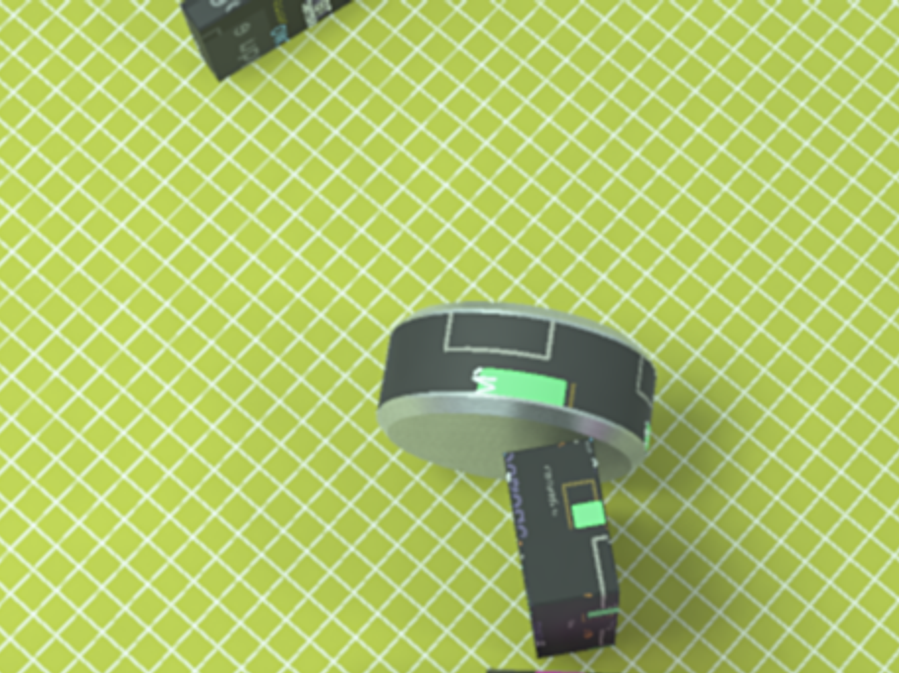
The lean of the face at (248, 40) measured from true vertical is 0 deg.
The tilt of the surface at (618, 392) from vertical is 41 deg.
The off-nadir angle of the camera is 19 deg.
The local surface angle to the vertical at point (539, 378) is 78 deg.
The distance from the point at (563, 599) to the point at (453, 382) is 3 inches.
